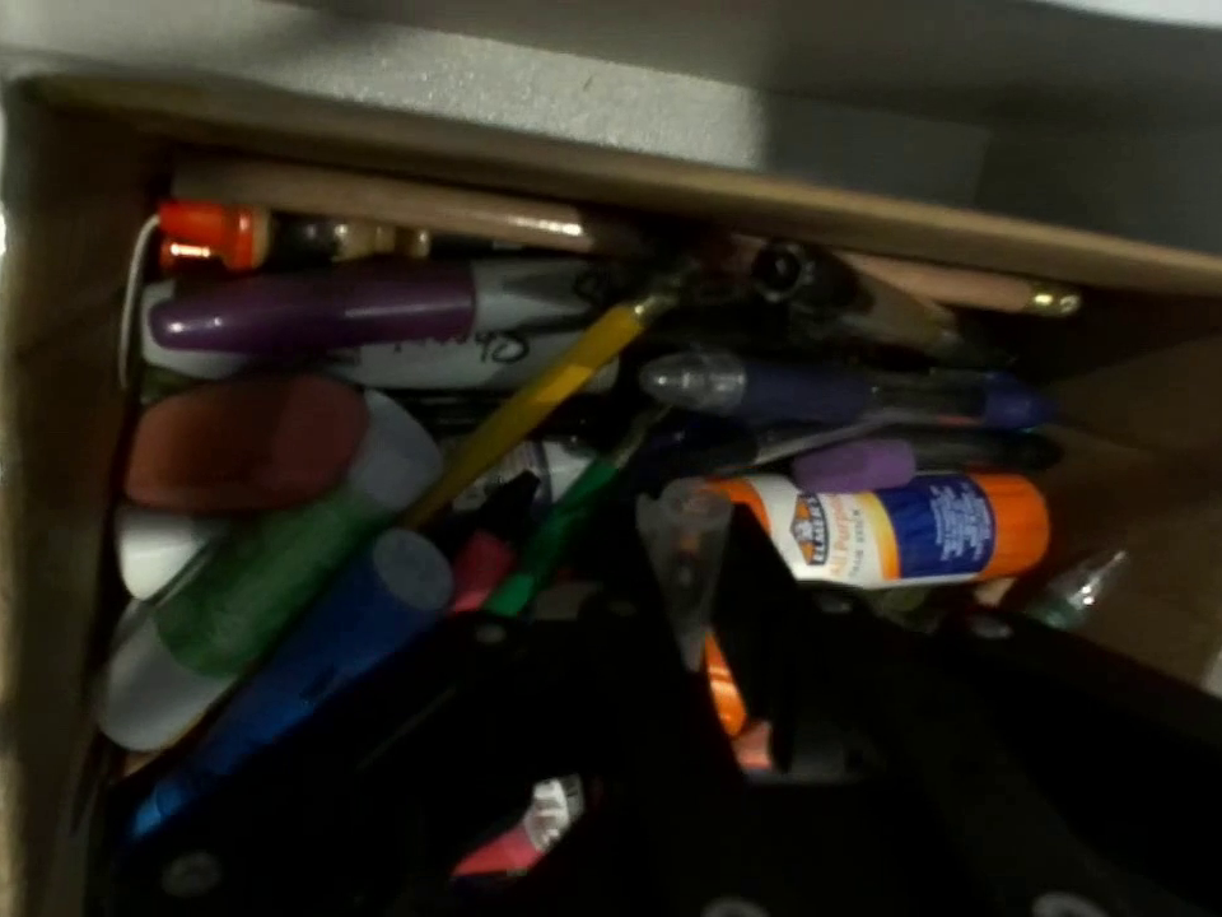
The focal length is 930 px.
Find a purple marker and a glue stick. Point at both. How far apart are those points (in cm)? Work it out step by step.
Purple marker: pixel (320, 307), depth ≈ 14.6 cm
Glue stick: pixel (892, 521), depth ≈ 19.9 cm
Offset in the image plane ≈ 11.8 cm
Depth offset = 19.9 − 14.6 = 5.3 cm
Total distance = √(offset in the image plane² + depth offset²) = √(11.8² + 5.3²) = 12.9 cm
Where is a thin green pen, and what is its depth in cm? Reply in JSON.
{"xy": [560, 535], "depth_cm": 16.2}
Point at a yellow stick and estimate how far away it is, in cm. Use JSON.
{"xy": [533, 403], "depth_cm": 15.9}
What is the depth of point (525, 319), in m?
0.156
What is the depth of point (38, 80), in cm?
9.2
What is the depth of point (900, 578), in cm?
20.3
